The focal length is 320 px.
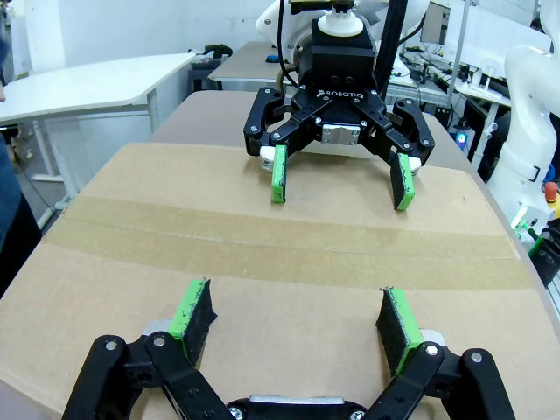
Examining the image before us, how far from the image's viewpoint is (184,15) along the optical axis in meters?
2.484

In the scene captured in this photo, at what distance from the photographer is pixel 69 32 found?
1.160m

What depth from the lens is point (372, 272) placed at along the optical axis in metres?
0.165

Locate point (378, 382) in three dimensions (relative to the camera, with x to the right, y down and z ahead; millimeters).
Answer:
(42, 72, 118)

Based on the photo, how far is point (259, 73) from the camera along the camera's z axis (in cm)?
143.1

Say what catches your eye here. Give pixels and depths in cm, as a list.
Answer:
- cardboard [262, 237]: 18.4 cm

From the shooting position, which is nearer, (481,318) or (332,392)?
(332,392)

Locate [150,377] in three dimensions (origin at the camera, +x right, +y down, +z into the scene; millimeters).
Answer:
(-43, 54, 90)

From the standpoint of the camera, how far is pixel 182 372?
3.19 inches

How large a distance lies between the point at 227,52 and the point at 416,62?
1699 mm

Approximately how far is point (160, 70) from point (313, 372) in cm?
106.5

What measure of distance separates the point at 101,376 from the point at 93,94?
3.095 ft

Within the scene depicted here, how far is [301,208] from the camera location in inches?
8.17

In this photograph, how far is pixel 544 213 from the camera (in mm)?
515

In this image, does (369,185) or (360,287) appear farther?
(369,185)

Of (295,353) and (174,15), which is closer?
(295,353)

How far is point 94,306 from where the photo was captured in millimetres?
138

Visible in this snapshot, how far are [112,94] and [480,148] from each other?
1874 mm
